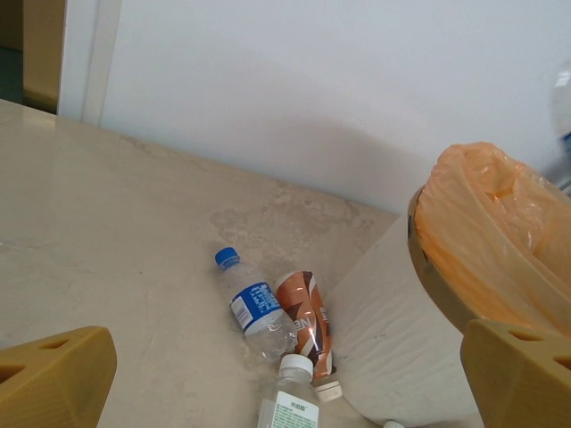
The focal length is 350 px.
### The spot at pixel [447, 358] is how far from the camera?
Around 0.34 m.

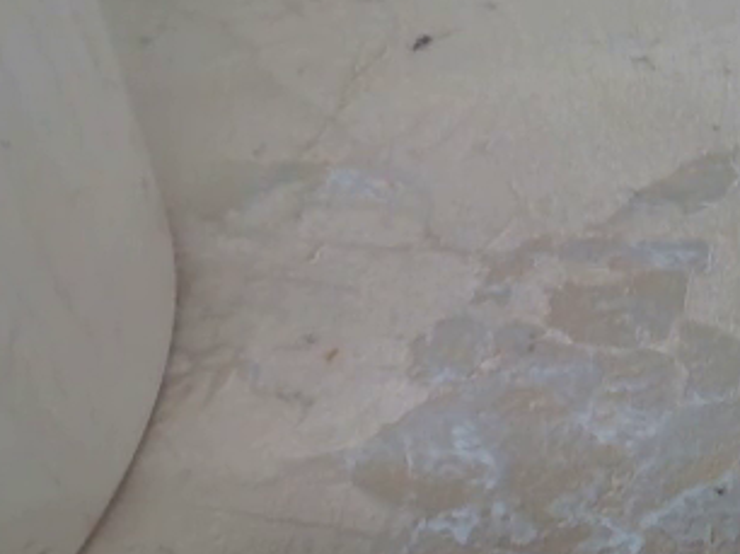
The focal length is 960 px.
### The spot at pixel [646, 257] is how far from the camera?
Around 0.21 m.

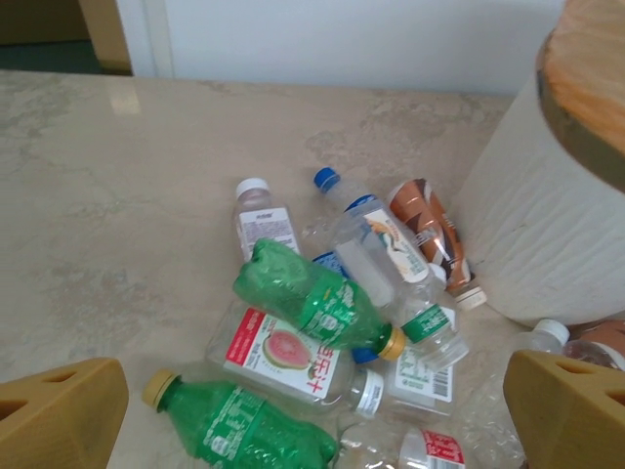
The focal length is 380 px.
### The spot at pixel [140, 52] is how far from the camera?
Around 0.58 m.

